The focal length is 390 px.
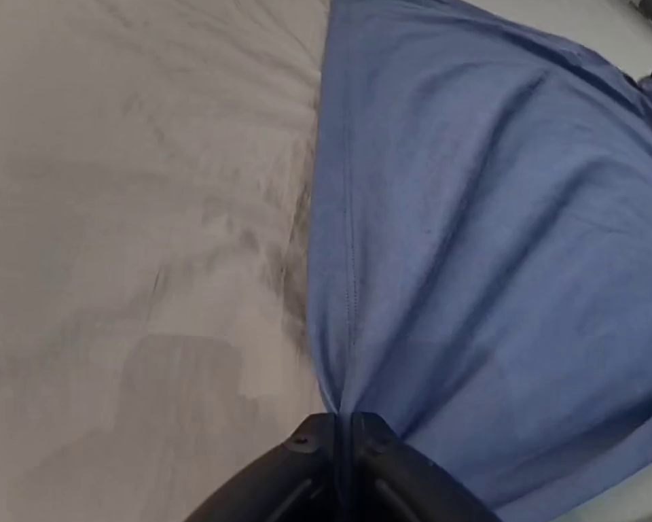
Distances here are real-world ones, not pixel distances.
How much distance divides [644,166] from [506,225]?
0.25 metres

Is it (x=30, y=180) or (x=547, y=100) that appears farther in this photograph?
(x=547, y=100)

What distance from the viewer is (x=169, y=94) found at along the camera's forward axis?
234 mm

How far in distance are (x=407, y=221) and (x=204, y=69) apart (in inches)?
7.23

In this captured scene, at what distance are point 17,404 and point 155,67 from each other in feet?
0.78

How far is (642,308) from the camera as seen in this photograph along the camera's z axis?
0.22m

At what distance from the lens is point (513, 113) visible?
0.954 feet

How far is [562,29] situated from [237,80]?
1.732 feet

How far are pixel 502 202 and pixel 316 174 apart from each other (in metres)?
0.13

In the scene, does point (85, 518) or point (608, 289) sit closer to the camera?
point (85, 518)

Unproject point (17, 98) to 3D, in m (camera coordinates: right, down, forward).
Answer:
(-0.234, -0.120, 0.214)

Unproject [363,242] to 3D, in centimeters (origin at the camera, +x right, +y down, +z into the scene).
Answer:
(2.0, -1.0, 20.5)

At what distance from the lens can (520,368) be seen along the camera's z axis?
0.19 meters

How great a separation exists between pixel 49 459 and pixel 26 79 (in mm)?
273

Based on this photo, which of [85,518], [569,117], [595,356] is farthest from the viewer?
[569,117]

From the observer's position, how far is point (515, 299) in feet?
0.69

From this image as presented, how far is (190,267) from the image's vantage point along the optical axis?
0.19 meters

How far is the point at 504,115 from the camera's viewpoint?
0.935 ft

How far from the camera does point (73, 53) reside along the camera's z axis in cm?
24.3

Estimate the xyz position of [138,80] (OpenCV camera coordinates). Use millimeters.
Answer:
(-136, -128, 237)

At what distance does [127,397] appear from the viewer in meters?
0.15

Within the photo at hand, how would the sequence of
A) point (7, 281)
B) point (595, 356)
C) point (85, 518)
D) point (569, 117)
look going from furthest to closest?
point (569, 117)
point (595, 356)
point (7, 281)
point (85, 518)

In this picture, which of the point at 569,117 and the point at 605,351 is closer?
the point at 605,351
